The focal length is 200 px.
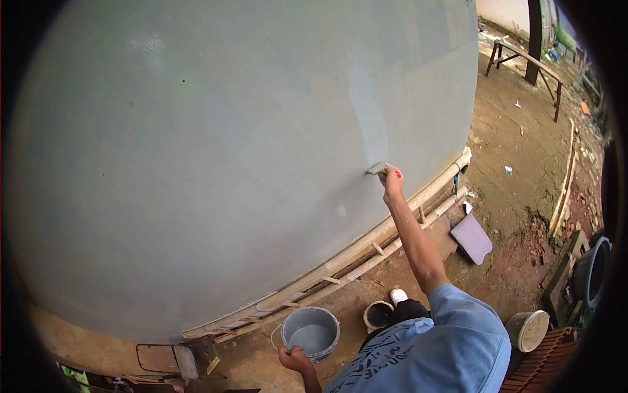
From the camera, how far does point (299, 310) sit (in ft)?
1.980

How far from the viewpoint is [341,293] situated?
4.927ft

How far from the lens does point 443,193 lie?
1.541m

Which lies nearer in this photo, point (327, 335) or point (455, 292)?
point (455, 292)

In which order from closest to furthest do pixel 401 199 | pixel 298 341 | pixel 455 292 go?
pixel 455 292 → pixel 401 199 → pixel 298 341

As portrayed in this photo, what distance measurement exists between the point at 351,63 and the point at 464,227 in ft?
5.044

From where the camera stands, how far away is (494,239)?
3.829 feet

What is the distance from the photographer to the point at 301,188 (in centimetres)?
64.6

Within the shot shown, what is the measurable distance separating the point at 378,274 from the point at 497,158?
5.735 ft

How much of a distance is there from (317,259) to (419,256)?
32.18 inches

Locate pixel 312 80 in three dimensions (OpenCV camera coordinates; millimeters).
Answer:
(-1, -248, 404)

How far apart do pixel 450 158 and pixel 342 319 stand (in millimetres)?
1462

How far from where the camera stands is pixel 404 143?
0.749 metres

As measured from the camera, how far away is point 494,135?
4.982 ft

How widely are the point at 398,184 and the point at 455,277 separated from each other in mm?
1277

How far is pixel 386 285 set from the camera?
1410 millimetres

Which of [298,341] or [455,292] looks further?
[298,341]

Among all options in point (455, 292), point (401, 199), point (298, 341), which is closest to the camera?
point (455, 292)

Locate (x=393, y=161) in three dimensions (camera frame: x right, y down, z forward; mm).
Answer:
(333, -123, 783)

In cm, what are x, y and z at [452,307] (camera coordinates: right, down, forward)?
(23.1, 19.2, 23.1)

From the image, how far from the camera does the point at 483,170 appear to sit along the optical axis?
4.828 feet

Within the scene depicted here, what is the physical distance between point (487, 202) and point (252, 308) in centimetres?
220.8
